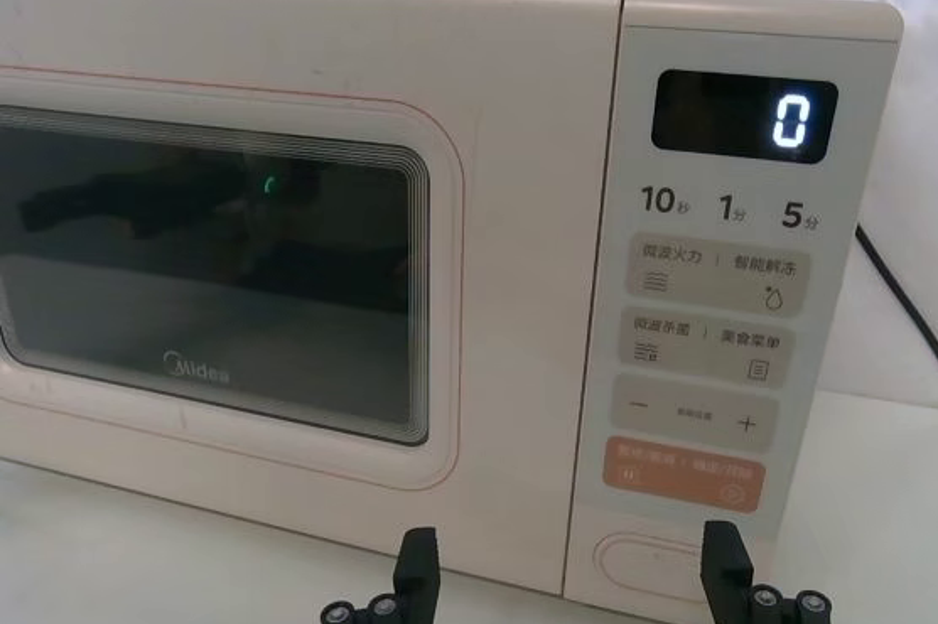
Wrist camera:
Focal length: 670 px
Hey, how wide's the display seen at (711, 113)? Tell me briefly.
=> It's about 23 mm across.
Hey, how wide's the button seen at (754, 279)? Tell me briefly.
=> It's about 21 mm across.
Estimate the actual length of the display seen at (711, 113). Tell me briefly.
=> Probably 51 mm.
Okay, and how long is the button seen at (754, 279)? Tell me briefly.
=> It measures roughly 57 mm.
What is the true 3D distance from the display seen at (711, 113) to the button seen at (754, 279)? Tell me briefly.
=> Roughly 54 mm in a straight line.
